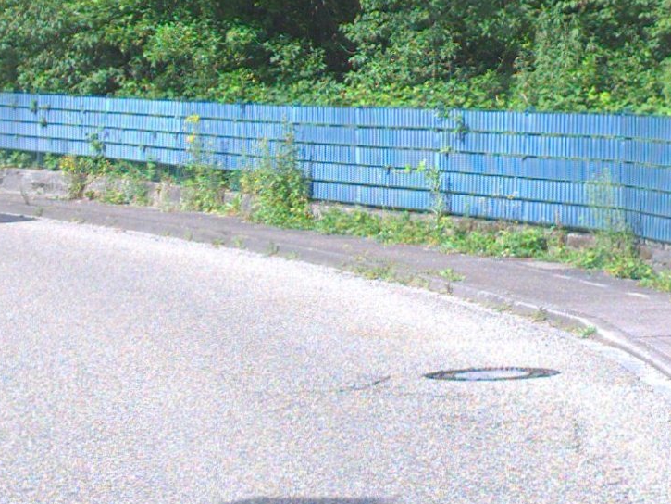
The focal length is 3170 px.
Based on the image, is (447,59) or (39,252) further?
(447,59)

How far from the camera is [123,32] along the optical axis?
42583mm

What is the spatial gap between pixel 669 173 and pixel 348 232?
7.05 metres

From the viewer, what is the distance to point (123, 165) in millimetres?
41973

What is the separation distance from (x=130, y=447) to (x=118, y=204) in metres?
24.4

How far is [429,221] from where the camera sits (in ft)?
104

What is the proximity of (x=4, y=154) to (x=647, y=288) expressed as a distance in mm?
22193

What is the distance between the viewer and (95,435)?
15341 mm

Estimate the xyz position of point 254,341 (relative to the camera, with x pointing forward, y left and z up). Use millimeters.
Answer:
(21054, 542, -588)

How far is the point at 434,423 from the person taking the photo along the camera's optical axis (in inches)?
620

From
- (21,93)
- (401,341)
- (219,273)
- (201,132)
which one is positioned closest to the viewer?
(401,341)

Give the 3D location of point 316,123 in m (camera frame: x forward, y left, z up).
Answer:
(34.74, 0.20, 1.40)

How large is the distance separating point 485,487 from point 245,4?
95.7 ft

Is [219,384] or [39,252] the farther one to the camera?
[39,252]

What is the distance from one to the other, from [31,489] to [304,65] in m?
28.6

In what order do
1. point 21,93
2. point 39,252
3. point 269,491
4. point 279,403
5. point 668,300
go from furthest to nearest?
point 21,93
point 39,252
point 668,300
point 279,403
point 269,491

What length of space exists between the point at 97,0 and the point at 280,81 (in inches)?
125

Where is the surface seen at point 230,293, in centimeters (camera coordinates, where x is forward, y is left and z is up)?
(2554, 84, -33)

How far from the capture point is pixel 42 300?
2485cm

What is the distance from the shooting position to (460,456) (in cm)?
1431

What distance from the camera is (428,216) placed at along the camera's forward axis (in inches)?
1245

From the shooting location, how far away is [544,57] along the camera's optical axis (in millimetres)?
40556
